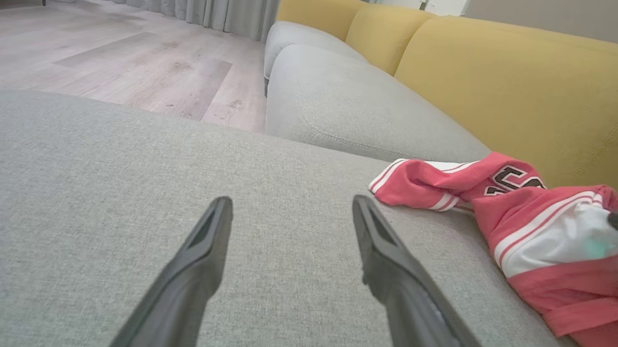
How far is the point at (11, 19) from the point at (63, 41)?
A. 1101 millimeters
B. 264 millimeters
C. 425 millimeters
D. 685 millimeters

C.

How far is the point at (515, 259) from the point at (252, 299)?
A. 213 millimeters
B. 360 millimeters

A.

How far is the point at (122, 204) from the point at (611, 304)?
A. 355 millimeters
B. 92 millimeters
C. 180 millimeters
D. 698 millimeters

A.

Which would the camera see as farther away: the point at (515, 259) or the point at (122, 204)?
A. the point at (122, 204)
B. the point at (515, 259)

B.

